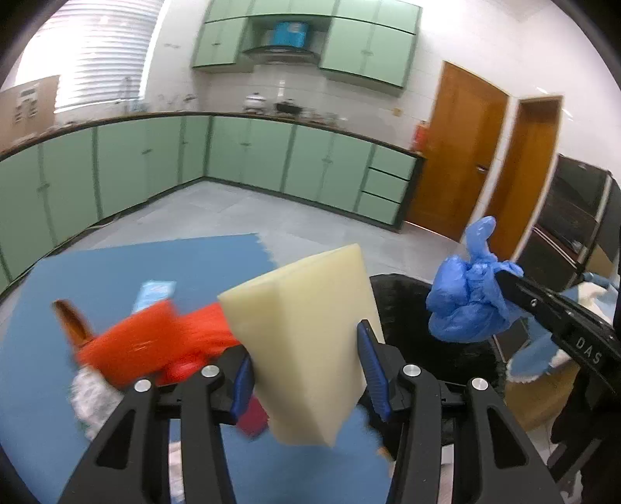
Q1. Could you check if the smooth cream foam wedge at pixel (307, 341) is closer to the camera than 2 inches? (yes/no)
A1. no

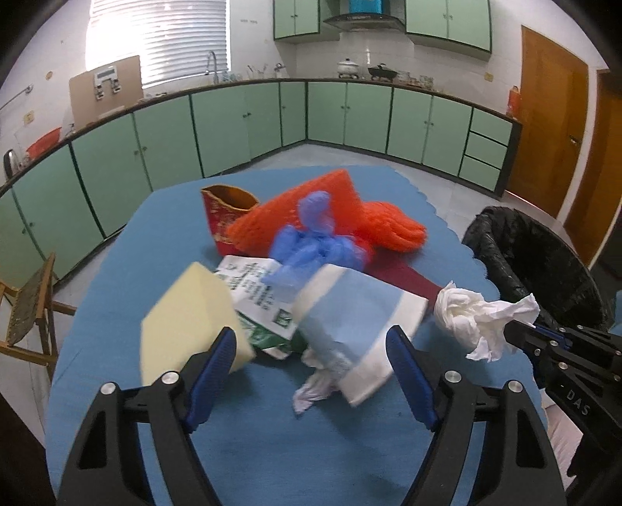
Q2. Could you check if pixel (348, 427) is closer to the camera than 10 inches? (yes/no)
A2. yes

